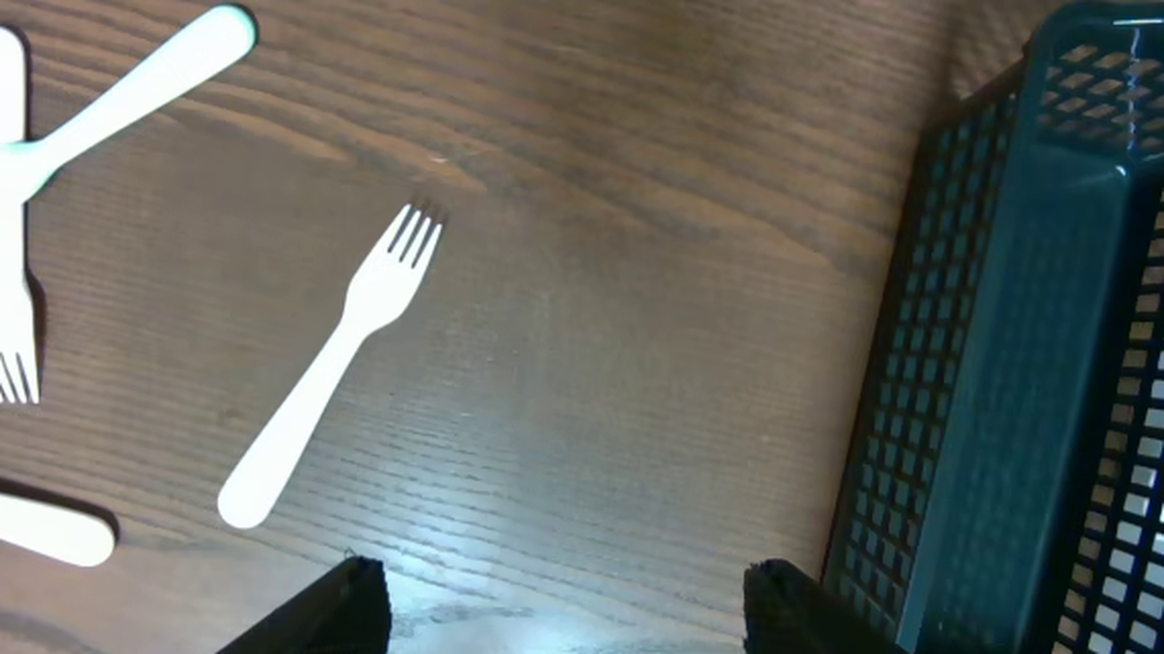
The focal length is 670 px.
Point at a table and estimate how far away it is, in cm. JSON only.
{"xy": [637, 298], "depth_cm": 30.0}
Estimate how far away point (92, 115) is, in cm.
28.1
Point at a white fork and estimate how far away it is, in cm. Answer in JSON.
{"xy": [327, 369], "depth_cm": 29.4}
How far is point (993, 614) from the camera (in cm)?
30.9
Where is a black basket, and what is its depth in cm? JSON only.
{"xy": [961, 400], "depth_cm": 22.6}
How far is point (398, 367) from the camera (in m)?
0.30
